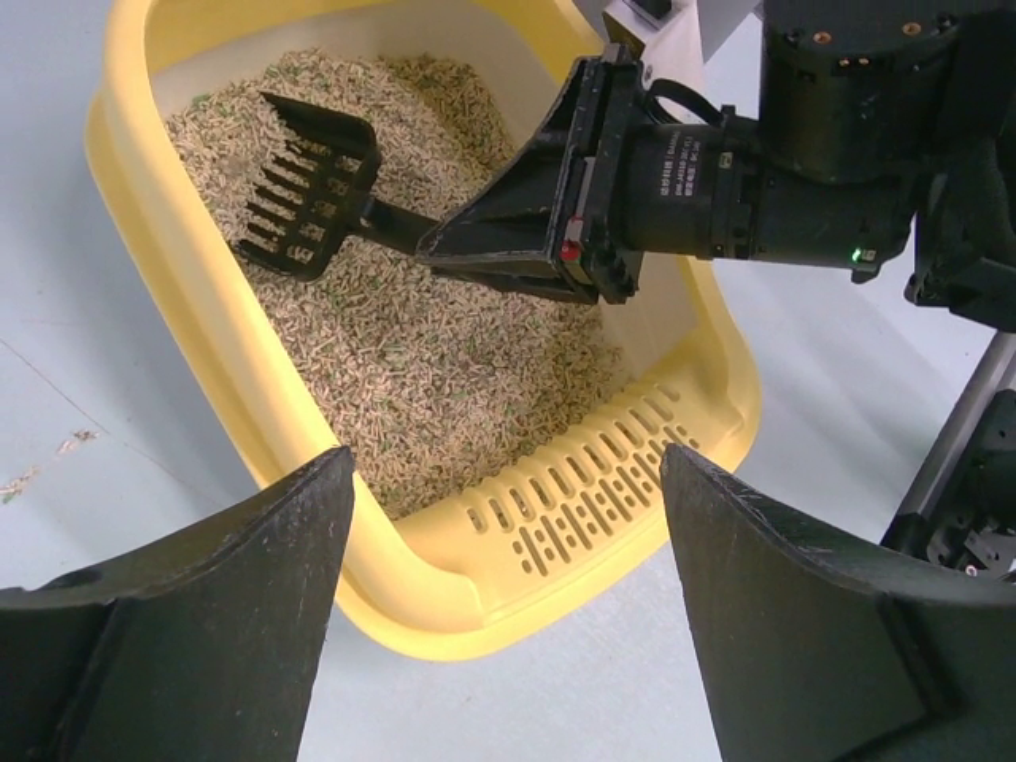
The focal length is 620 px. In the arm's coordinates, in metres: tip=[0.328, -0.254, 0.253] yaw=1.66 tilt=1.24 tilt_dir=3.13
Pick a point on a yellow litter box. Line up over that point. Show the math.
Yellow litter box: at (450, 583)
Spot straight below the gripper: (420, 530)
Error right in the image ≈ 0.012 m
Error up in the image ≈ -0.023 m
Image right, in the arm's axes = (cos(yaw), sin(yaw)) = (cos(1.66), sin(1.66)) = (-0.089, 0.996)
Image up, in the arm's axes = (-sin(yaw), cos(yaw)) = (-0.996, -0.089)
Move = error right × image right + error up × image up = 0.012 × (-0.089, 0.996) + (-0.023) × (-0.996, -0.089) = (0.022, 0.014) m
Target = tip + move = (0.328, -0.254) + (0.022, 0.014) = (0.350, -0.240) m
Distance to move = √(0.022² + 0.014²) = 0.026 m
Lined up already (within 0.02 m)? 0.026 ≥ 0.02, so no
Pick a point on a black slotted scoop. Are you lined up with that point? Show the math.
Black slotted scoop: at (311, 202)
Spot straight below the gripper: (420, 530)
Error right in the image ≈ -0.067 m
Error up in the image ≈ 0.190 m
Image right, in the arm's axes = (cos(yaw), sin(yaw)) = (cos(1.66), sin(1.66)) = (-0.089, 0.996)
Image up, in the arm's axes = (-sin(yaw), cos(yaw)) = (-0.996, -0.089)
Move = error right × image right + error up × image up = -0.067 × (-0.089, 0.996) + 0.190 × (-0.996, -0.089) = (-0.183, -0.084) m
Target = tip + move = (0.328, -0.254) + (-0.183, -0.084) = (0.145, -0.338) m
Distance to move = √((-0.183)² + (-0.084)²) = 0.201 m
Lined up (within 0.02 m)? 0.201 ≥ 0.02, so no
